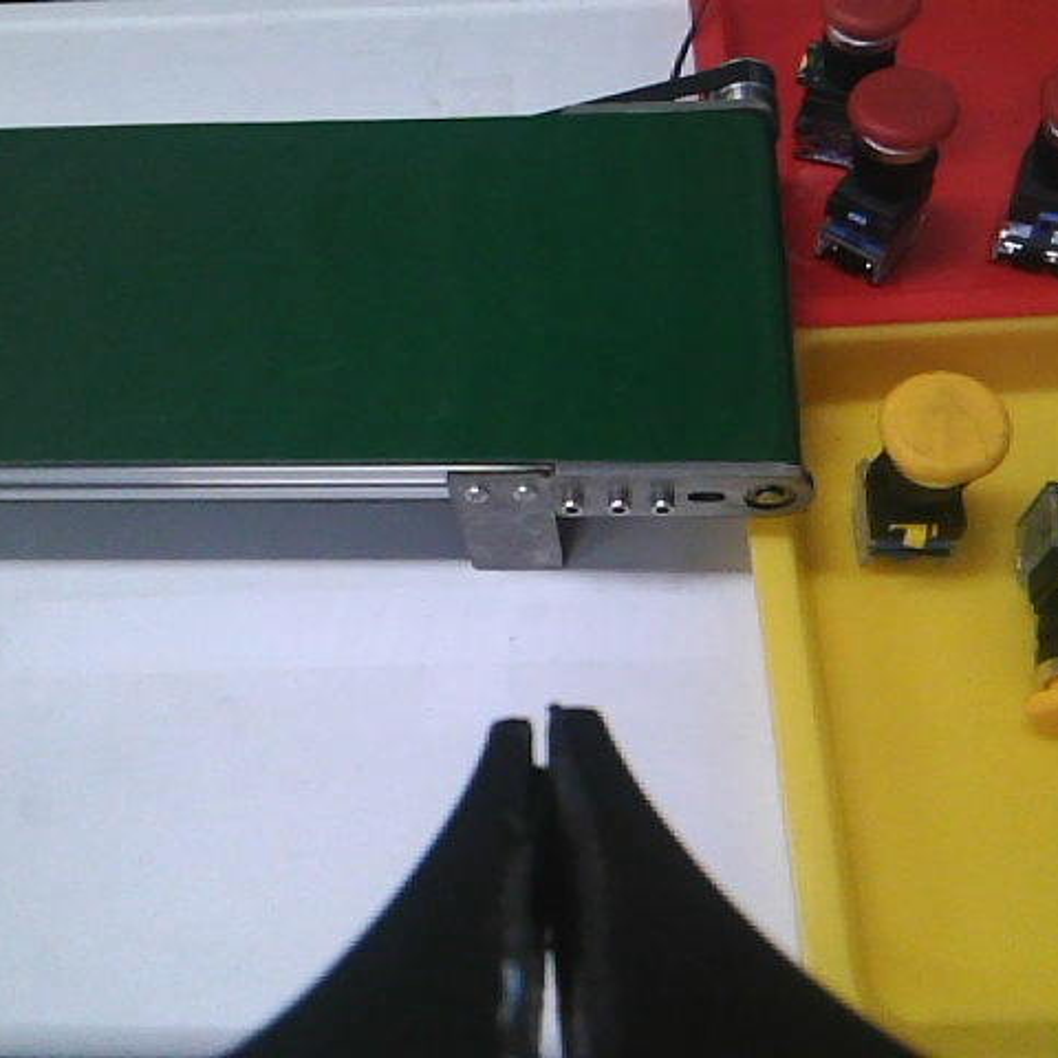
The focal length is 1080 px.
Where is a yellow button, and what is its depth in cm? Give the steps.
Pixel: (944, 428)
Opposite edges: (883, 439), (1007, 418)
Apparent span = sqrt((1007 - 883)^2 + (439 - 418)^2) = 126 px
Real span: about 3.6 cm
Depth = focal length * real span / apparent span = 1080 * 3.6 / 126 = 30.9 cm
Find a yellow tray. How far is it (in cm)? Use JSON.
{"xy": [1017, 891], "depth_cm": 33.4}
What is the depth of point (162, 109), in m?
0.531
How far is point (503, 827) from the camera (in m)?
0.088
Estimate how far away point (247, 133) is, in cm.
41.5
